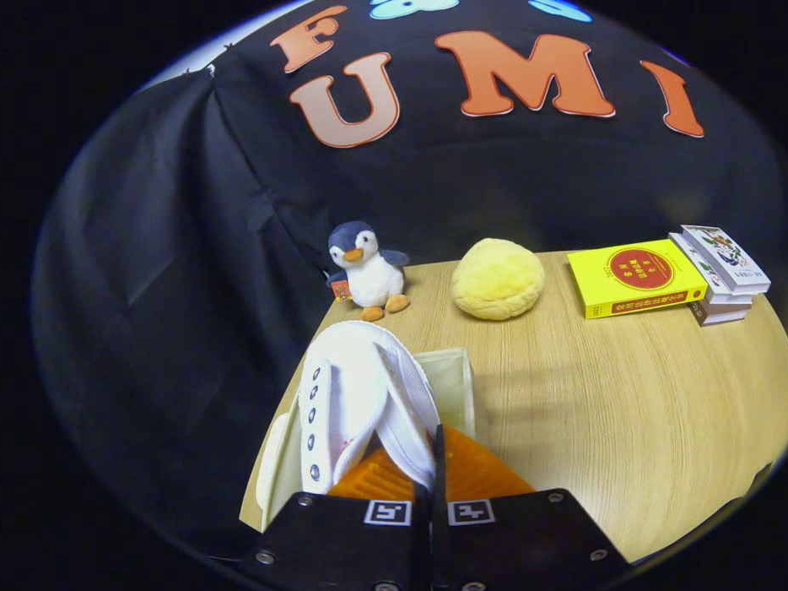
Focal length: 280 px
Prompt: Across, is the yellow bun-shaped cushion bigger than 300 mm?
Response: No

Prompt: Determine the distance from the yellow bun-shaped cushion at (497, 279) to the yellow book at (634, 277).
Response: Approximately 268 mm

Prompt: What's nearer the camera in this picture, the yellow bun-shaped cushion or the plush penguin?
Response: The yellow bun-shaped cushion

